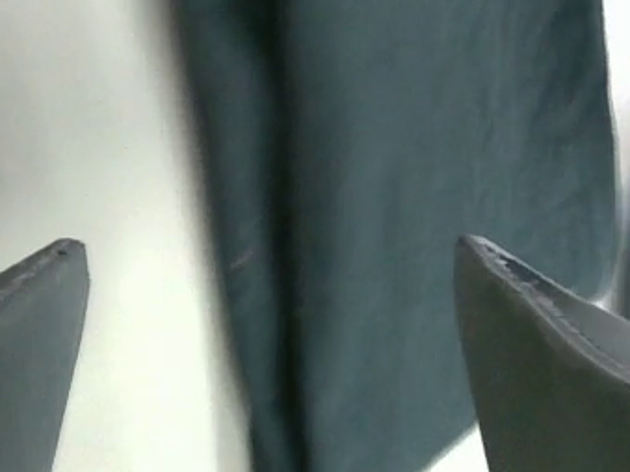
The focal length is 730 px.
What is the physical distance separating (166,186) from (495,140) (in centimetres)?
18.3

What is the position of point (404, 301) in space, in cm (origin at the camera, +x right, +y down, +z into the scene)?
(3.4, 2.5, 28.7)

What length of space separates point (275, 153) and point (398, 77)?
0.068 m

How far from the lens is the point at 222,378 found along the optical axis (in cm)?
22.4

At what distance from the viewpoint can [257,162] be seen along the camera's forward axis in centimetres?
21.4

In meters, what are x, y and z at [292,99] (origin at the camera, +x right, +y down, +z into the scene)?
(-0.007, -0.042, 0.220)

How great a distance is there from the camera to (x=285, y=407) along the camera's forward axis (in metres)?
0.247

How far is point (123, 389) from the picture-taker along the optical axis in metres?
0.190

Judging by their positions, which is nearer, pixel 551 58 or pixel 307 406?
pixel 307 406

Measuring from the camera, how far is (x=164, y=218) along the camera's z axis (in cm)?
19.2

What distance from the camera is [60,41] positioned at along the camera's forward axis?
0.155m

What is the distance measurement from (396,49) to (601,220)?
0.691 feet

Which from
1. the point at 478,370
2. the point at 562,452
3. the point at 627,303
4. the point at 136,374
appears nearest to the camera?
the point at 562,452

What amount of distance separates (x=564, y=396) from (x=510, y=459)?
0.089 ft

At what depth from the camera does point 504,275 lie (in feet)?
0.401

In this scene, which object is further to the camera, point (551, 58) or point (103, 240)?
point (551, 58)

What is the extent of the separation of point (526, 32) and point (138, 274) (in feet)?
0.754

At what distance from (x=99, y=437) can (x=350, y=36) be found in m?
0.143

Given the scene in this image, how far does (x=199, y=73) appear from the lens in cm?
19.1

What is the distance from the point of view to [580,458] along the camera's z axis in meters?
0.093

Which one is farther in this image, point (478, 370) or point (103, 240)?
point (103, 240)

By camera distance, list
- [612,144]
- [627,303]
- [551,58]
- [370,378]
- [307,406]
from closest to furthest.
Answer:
[307,406] → [370,378] → [551,58] → [612,144] → [627,303]

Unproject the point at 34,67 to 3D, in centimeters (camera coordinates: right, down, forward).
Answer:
(-6.1, -3.6, 15.1)
